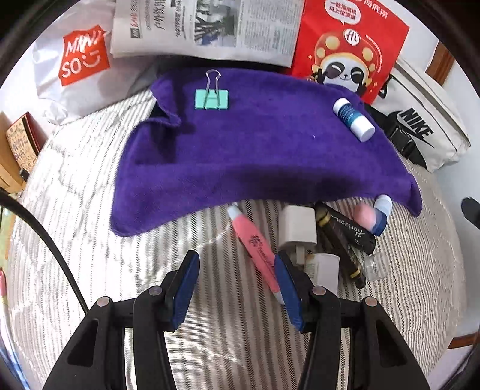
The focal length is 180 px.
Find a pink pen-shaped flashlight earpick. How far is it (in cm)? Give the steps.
Pixel: (260, 252)
Endpoints: (252, 258), (270, 247)
Size in the image = sqrt((270 - 252)**2 + (258 - 247)**2) = 21 px
Real size ~ 1.6 cm
Distance = focal length * real size / size in the image = 180 * 1.6 / 21 = 13.7 cm
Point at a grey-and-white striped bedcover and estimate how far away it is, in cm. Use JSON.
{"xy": [235, 339], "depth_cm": 10.9}
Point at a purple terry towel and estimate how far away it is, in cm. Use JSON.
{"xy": [280, 144], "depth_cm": 19.3}
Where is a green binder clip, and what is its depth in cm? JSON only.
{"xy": [207, 99], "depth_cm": 20.3}
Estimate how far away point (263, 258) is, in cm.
12.9
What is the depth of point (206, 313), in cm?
11.6
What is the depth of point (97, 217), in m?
0.138
